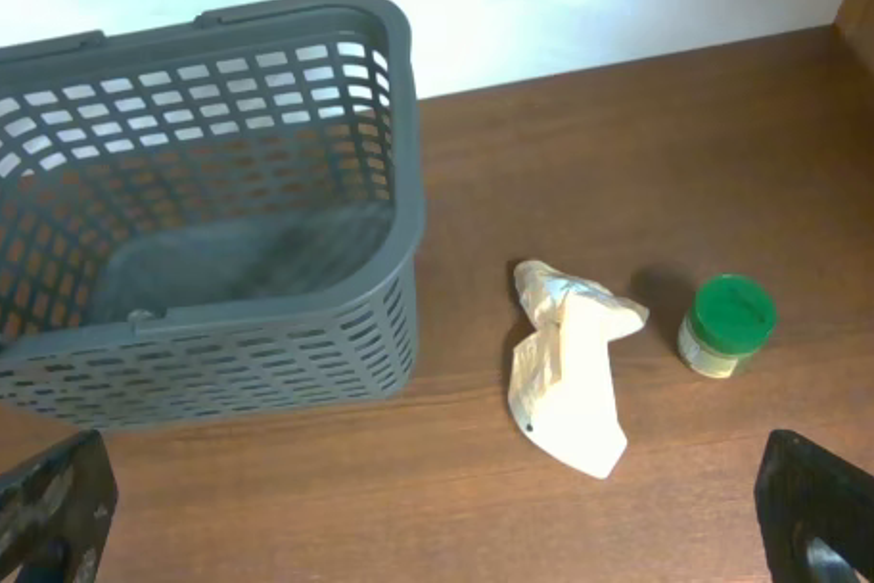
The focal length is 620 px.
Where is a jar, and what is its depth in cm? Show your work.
Location: (729, 321)
Edges: (704, 372), (751, 278)
Span in pixels = √((751 - 704)² + (372 - 278)²) = 105 px
Physical span ≈ 9.5 cm
Depth = focal length · physical span / span in pixels = 620 · 9.5 / 105 = 56.1 cm
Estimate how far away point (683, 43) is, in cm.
81.5
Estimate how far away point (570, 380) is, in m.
0.523
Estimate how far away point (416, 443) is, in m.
0.580
